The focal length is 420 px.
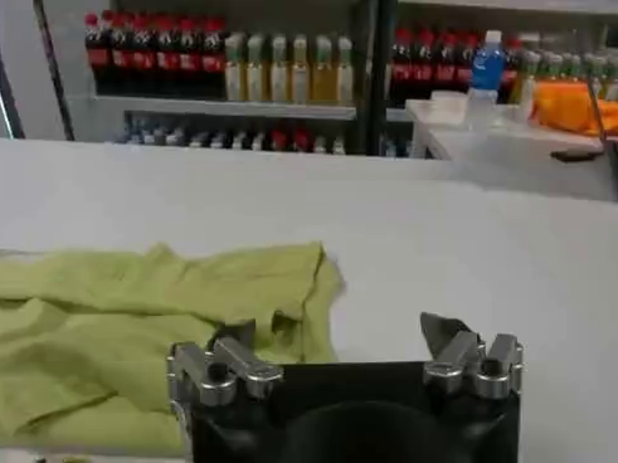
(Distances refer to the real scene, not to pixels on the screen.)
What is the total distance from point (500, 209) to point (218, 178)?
1.298 feet

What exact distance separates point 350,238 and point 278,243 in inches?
3.13

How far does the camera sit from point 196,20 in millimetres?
1397

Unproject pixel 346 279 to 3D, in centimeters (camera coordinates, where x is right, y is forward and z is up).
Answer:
(3.6, 39.0, -4.5)

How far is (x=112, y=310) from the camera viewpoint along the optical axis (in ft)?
1.10

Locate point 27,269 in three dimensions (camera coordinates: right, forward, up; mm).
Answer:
(-242, 369, -33)

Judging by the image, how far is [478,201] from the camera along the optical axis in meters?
0.57

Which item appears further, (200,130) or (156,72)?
(200,130)

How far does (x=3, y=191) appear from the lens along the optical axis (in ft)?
1.80

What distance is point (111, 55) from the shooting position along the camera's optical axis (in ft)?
4.50

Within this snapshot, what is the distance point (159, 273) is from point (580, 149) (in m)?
0.85

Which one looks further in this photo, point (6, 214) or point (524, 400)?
point (6, 214)

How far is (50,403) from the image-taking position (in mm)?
252

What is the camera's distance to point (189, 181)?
599mm

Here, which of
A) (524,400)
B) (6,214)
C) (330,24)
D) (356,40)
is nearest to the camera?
(524,400)

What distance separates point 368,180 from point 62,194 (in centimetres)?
41.1

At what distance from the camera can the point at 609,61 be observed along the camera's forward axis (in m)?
1.34

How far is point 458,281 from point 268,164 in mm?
386

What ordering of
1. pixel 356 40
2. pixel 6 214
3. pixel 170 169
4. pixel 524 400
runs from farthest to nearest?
pixel 356 40 → pixel 170 169 → pixel 6 214 → pixel 524 400

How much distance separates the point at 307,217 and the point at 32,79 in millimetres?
2057

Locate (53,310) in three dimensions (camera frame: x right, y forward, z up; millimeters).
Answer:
(-194, 324, -60)

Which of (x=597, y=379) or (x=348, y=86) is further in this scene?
(x=348, y=86)

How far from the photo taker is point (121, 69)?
1396mm
